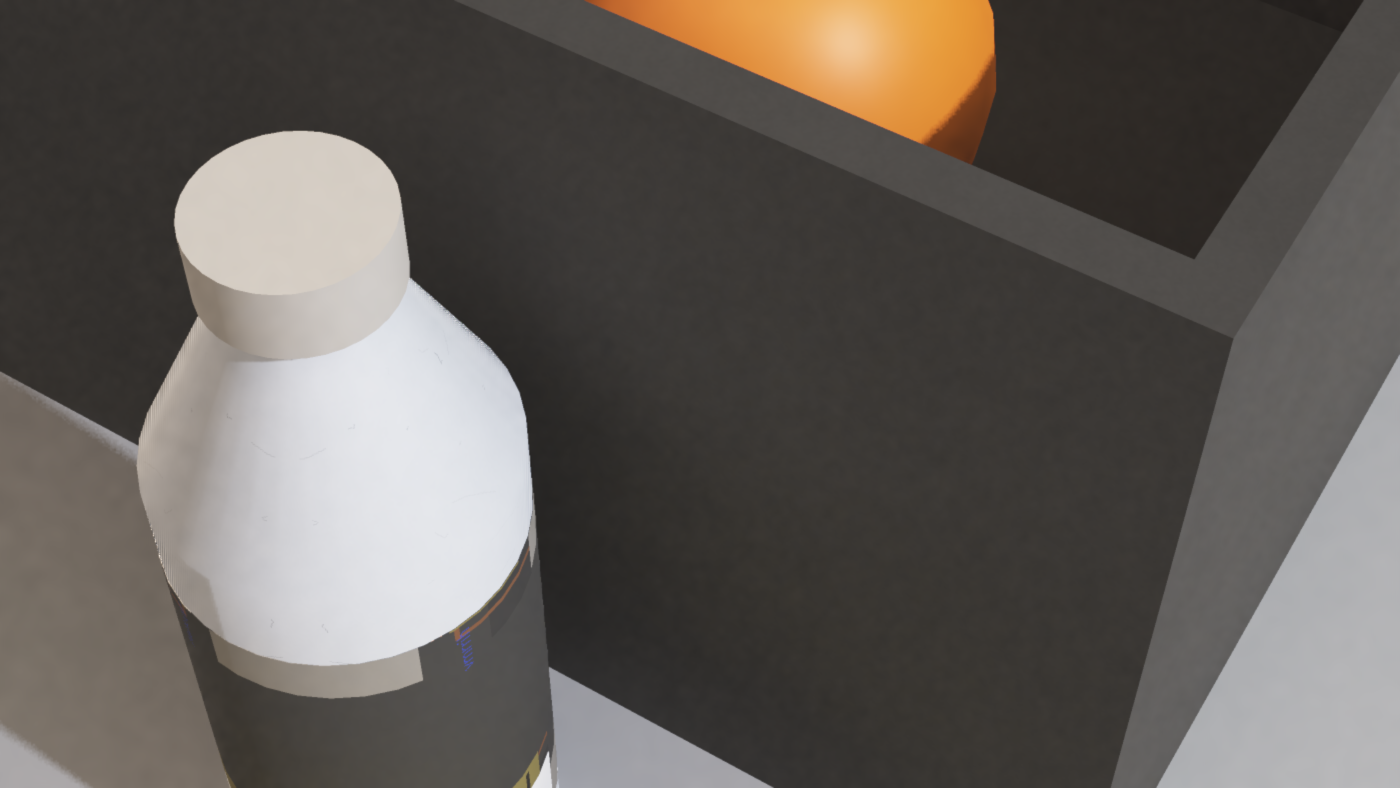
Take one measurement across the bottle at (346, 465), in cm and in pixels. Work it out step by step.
Real size ≈ 5.7 cm
Edges: (139, 484), (528, 450)
Size in pixels = √((528 − 139)² + (484 − 450)²) = 390 px
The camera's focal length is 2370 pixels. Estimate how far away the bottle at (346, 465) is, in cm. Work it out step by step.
Distance from the camera = focal length × real size ÷ size in pixels = 2370 × 5.7 ÷ 390 = 34.6 cm
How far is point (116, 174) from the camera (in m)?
0.424
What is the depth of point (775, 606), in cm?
40.2
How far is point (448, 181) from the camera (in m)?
0.368
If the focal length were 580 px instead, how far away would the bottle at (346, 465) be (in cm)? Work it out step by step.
Distance from the camera = focal length × real size ÷ size in pixels = 580 × 5.7 ÷ 390 = 8.5 cm
